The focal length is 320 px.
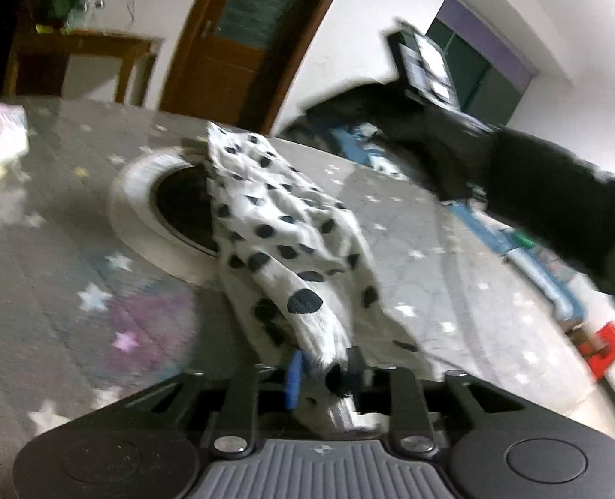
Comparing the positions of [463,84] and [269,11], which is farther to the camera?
[463,84]

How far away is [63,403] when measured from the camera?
0.121 metres

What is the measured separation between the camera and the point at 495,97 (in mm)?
3036

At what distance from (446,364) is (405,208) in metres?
0.412

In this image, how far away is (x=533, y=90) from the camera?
2869mm

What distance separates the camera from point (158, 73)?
5.794 feet

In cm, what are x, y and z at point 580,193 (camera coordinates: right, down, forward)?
(23.7, -5.6, 20.0)

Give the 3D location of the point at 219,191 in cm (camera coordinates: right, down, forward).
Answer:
(-10.3, -6.8, 36.0)

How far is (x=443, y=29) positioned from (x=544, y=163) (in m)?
3.360

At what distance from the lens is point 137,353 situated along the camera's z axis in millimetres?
170

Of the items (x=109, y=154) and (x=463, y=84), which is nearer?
(x=109, y=154)

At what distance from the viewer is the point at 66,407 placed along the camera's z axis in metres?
0.120

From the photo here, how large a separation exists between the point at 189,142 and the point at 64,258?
1.089 feet

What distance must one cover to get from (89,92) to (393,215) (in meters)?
2.270

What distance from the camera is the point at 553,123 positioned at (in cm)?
260.8

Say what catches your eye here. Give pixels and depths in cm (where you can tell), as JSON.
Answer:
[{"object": "grey star-patterned mat", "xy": [65, 214], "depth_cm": 23.5}, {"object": "spotted white garment", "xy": [278, 235]}, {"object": "white ring", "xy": [128, 214]}]

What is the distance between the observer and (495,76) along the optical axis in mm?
2864

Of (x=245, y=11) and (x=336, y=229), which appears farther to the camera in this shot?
(x=245, y=11)
